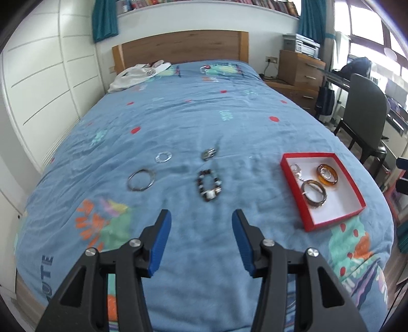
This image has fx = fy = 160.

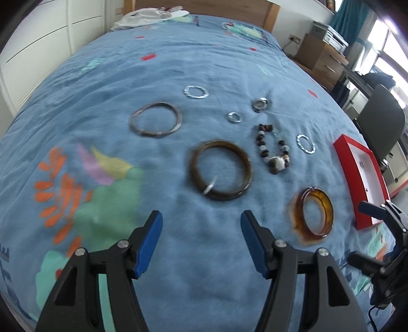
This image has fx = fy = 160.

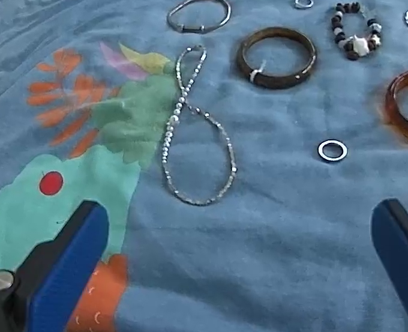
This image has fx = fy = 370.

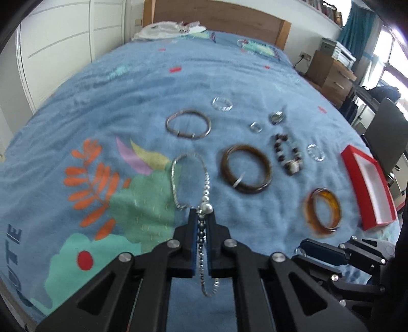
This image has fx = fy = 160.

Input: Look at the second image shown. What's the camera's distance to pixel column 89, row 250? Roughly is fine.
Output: 113 mm
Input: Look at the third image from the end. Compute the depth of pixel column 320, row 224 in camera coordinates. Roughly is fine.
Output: 161 mm
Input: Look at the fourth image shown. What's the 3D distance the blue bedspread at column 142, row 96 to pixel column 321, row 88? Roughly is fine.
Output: 1889 mm
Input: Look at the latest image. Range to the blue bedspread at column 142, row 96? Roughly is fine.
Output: 266 mm
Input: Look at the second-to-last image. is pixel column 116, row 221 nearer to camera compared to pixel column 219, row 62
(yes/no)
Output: Yes
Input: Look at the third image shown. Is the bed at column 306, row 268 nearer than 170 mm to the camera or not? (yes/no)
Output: No
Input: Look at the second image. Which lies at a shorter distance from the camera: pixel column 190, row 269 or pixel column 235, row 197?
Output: Pixel column 190, row 269
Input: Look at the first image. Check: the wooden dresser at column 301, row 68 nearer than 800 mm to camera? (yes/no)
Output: No
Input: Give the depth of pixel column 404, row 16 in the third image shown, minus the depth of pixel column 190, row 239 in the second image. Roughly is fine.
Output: 186 mm
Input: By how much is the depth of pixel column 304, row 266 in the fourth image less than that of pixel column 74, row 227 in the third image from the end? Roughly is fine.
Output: 22 mm
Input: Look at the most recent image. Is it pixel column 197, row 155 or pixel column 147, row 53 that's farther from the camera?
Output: Pixel column 147, row 53
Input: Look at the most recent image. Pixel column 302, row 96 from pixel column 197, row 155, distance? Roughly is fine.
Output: 535 mm
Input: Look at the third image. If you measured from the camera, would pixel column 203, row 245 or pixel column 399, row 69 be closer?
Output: Pixel column 203, row 245
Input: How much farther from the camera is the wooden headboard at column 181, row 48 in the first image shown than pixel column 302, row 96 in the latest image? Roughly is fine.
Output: 855 mm
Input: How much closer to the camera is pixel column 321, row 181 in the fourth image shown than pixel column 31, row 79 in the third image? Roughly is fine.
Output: 163 mm
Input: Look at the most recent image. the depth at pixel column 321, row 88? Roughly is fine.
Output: 1177 mm
